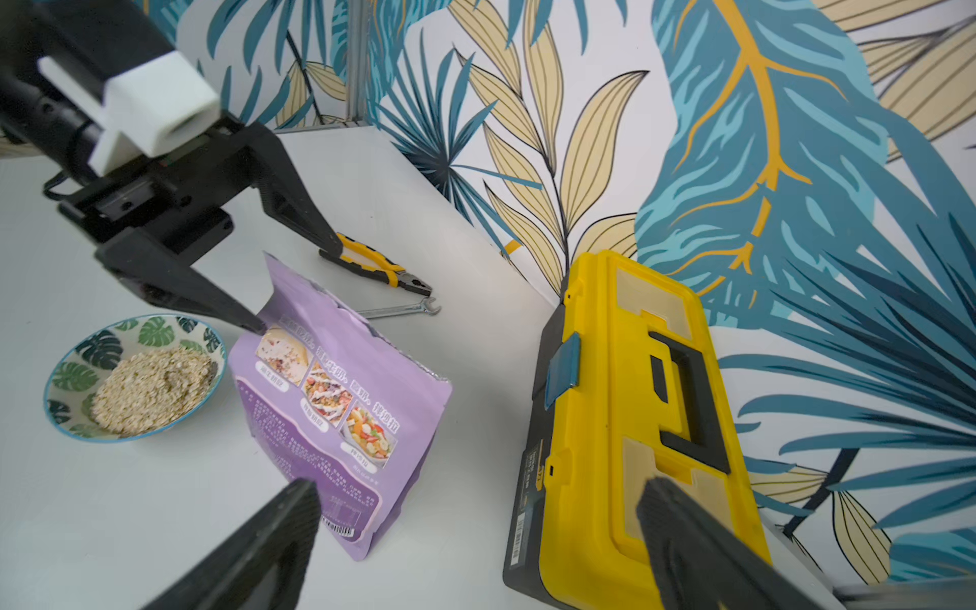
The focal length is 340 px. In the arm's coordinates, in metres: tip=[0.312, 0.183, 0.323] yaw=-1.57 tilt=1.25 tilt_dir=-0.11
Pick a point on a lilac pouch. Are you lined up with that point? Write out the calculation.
Lilac pouch: at (343, 405)
Spot straight below the gripper: (367, 602)
Gap right in the picture ~ -0.054 m
Gap up in the picture ~ 0.091 m
Picture right, in the arm's axes = (cos(yaw), sin(yaw)) = (cos(-1.57), sin(-1.57)) = (0.001, -1.000)
Picture up, in the arm's axes = (-sin(yaw), cos(yaw)) = (1.000, 0.001)
Move = gap right * picture right + gap up * picture up = -0.054 * (0.001, -1.000) + 0.091 * (1.000, 0.001) = (0.091, 0.054) m
Goal = tip + move = (0.312, 0.183) + (0.091, 0.054) = (0.403, 0.237) m
Length of the move = sqrt(0.091**2 + 0.054**2) = 0.106 m
Lined up (within 0.02 m)? 0.106 >= 0.02, so no
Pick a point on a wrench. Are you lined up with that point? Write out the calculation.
Wrench: at (425, 308)
Spot straight below the gripper: (367, 602)
Gap right in the picture ~ 0.009 m
Gap up in the picture ~ 0.324 m
Picture right, in the arm's axes = (cos(yaw), sin(yaw)) = (cos(-1.57), sin(-1.57)) = (0.001, -1.000)
Picture up, in the arm's axes = (-sin(yaw), cos(yaw)) = (1.000, 0.001)
Move = gap right * picture right + gap up * picture up = 0.009 * (0.001, -1.000) + 0.324 * (1.000, 0.001) = (0.324, -0.009) m
Goal = tip + move = (0.312, 0.183) + (0.324, -0.009) = (0.636, 0.174) m
Length of the move = sqrt(0.324**2 + (-0.009)**2) = 0.324 m
Lined up (within 0.02 m)? 0.324 >= 0.02, so no
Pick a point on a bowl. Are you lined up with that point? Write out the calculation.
Bowl: at (157, 331)
Spot straight below the gripper: (367, 602)
Gap right in the picture ~ -0.259 m
Gap up in the picture ~ 0.189 m
Picture right, in the arm's axes = (cos(yaw), sin(yaw)) = (cos(-1.57), sin(-1.57)) = (0.001, -1.000)
Picture up, in the arm's axes = (-sin(yaw), cos(yaw)) = (1.000, 0.001)
Move = gap right * picture right + gap up * picture up = -0.259 * (0.001, -1.000) + 0.189 * (1.000, 0.001) = (0.189, 0.259) m
Goal = tip + move = (0.312, 0.183) + (0.189, 0.259) = (0.501, 0.442) m
Length of the move = sqrt(0.189**2 + 0.259**2) = 0.321 m
Lined up (within 0.02 m)? 0.321 >= 0.02, so no
